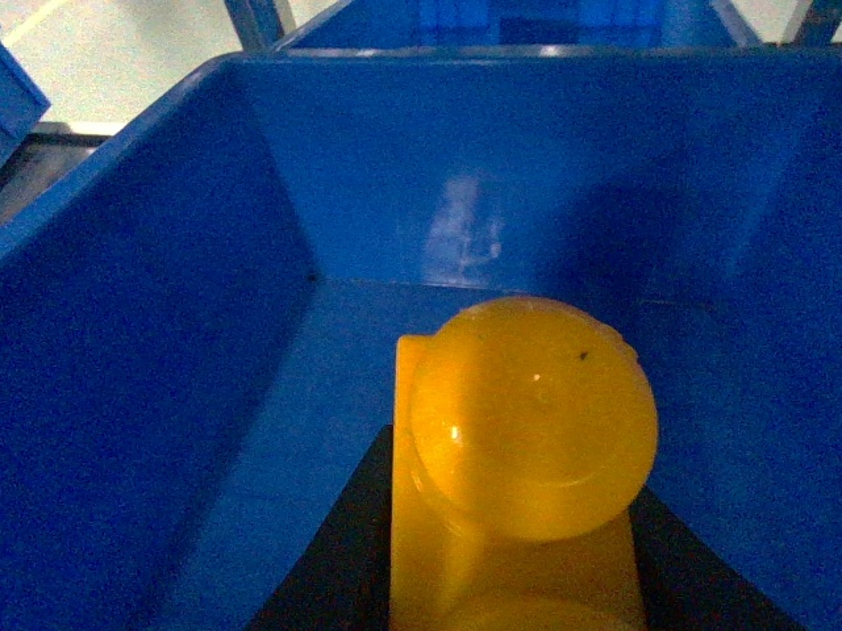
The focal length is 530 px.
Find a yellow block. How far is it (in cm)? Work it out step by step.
Position in the image: (528, 421)
Edge pixels: (393, 462), (650, 468)
Apparent span = sqrt((650 - 393)**2 + (468 - 462)**2) = 257 px
True span ~ 3.3 cm
Distance = focal length * true span / apparent span = 530 * 3.3 / 257 = 6.8 cm
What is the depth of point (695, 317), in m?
0.357
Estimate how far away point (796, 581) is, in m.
0.248
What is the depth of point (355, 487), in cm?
7.3
